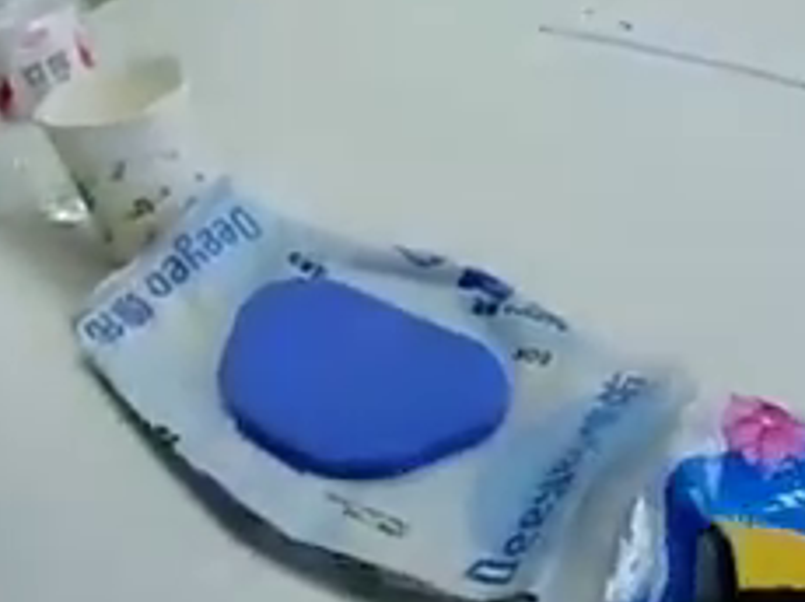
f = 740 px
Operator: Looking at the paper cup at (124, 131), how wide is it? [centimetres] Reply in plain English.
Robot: The paper cup at (124, 131) is roughly 5.8cm across.
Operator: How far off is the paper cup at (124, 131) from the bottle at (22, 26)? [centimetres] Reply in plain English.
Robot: Between the bottle at (22, 26) and the paper cup at (124, 131), the distance is 9.0cm.
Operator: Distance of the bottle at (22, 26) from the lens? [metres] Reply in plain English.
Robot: The bottle at (22, 26) sits 0.325m from the camera.
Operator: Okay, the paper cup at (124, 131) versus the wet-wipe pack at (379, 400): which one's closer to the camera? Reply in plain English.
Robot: Of the paper cup at (124, 131) and the wet-wipe pack at (379, 400), the shallower in depth is the wet-wipe pack.
